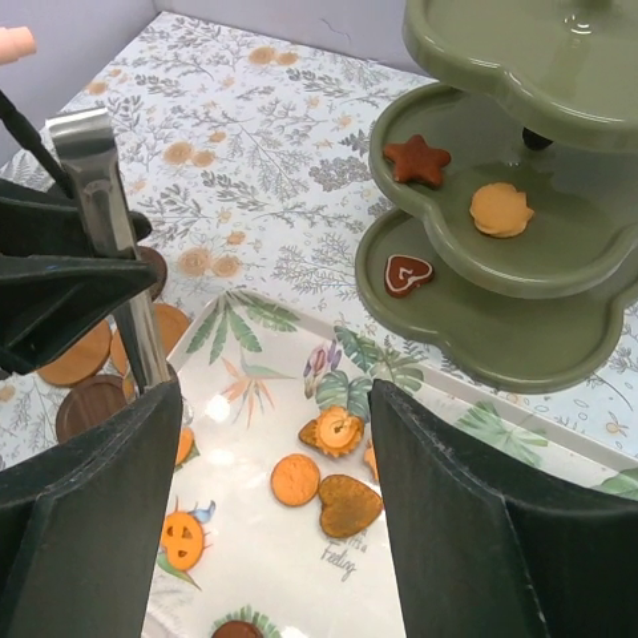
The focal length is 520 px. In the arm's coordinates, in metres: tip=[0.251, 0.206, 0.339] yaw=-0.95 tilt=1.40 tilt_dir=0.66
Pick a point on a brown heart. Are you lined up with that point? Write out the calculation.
Brown heart: pixel (351, 508)
Spot straight below the gripper: (362, 541)
Gap right in the image ≈ -0.005 m
Gap up in the image ≈ 0.023 m
Image right, in the arm's axes = (cos(yaw), sin(yaw)) = (cos(-0.95), sin(-0.95)) = (0.582, -0.813)
Image up, in the arm's axes = (-sin(yaw), cos(yaw)) = (0.813, 0.582)
Move = gap right × image right + gap up × image up = -0.005 × (0.582, -0.813) + 0.023 × (0.813, 0.582) = (0.016, 0.017) m
Target = tip + move = (0.251, 0.206) + (0.016, 0.017) = (0.267, 0.223) m
Length of the move = √(0.016² + 0.017²) = 0.023 m
Lined up (within 0.02 m)? 0.023 ≥ 0.02, so no
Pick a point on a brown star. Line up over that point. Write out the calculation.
Brown star: pixel (419, 162)
Spot straight below the gripper: (362, 541)
Gap right in the image ≈ 0.073 m
Gap up in the image ≈ 0.241 m
Image right, in the arm's axes = (cos(yaw), sin(yaw)) = (cos(-0.95), sin(-0.95)) = (0.582, -0.813)
Image up, in the arm's axes = (-sin(yaw), cos(yaw)) = (0.813, 0.582)
Move = gap right × image right + gap up × image up = 0.073 × (0.582, -0.813) + 0.241 × (0.813, 0.582) = (0.238, 0.081) m
Target = tip + move = (0.251, 0.206) + (0.238, 0.081) = (0.489, 0.287) m
Length of the move = √(0.238² + 0.081²) = 0.251 m
Lined up before the move (within 0.02 m)? 0.251 ≥ 0.02, so no
